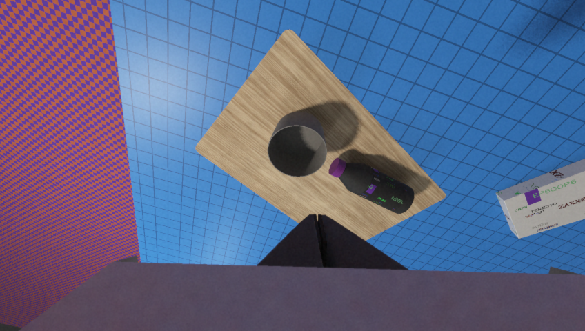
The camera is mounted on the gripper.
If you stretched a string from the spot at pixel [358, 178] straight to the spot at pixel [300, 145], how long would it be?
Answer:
4.2 inches
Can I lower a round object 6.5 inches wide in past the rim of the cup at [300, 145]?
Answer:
No
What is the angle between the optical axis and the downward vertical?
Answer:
34°
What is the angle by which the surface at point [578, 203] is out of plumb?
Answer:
90°
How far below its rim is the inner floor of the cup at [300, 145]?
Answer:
2.1 inches
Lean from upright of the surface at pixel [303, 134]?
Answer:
90°
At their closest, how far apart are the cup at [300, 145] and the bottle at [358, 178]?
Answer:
1.1 inches
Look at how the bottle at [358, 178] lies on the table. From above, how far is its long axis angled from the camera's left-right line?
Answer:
27°
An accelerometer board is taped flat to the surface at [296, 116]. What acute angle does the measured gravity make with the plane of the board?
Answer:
3°
